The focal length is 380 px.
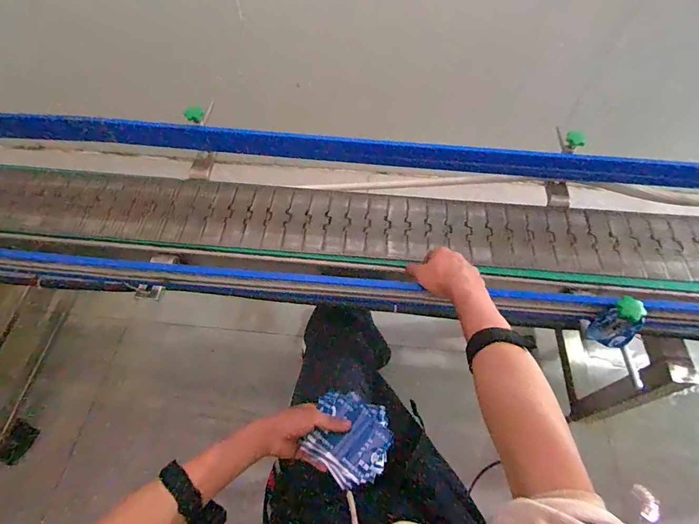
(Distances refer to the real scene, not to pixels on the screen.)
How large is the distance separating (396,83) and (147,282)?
48.50 inches

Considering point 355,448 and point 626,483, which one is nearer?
point 355,448

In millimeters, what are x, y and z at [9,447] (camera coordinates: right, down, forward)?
(-1096, 600, 1230)

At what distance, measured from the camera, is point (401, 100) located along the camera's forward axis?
60.54 inches

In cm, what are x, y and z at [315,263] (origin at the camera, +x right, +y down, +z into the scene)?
(-6.3, 0.2, 69.3)

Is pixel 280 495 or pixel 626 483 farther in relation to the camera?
pixel 626 483

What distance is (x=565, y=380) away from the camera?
1209mm

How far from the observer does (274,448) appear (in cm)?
54.1

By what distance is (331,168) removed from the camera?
1846mm

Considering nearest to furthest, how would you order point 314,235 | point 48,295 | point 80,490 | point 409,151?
point 314,235, point 409,151, point 80,490, point 48,295

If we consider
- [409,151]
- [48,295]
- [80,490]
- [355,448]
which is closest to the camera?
[355,448]

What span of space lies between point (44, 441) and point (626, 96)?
7.630 ft

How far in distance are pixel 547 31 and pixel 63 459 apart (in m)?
2.177

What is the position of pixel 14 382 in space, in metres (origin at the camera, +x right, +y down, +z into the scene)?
(-1.137, 0.408, 1.294)

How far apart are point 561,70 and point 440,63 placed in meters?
0.430

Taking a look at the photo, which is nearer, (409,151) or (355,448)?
(355,448)

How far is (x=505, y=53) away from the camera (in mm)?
1403

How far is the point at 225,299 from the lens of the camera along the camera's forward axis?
148.9 cm

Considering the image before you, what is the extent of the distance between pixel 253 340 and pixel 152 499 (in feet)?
3.446

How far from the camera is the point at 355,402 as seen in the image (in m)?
0.601

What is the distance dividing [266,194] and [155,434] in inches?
41.51

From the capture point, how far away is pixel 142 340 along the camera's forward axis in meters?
1.440

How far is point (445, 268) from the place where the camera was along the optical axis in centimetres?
55.1
